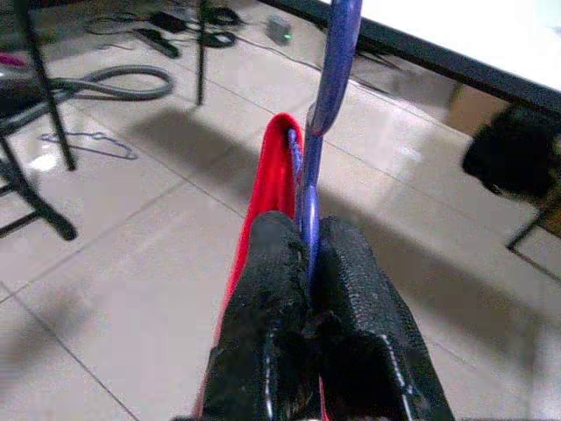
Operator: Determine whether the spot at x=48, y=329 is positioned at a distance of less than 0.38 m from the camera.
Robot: no
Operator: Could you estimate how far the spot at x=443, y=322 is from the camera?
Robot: 0.932 m
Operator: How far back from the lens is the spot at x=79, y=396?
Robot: 0.708 m
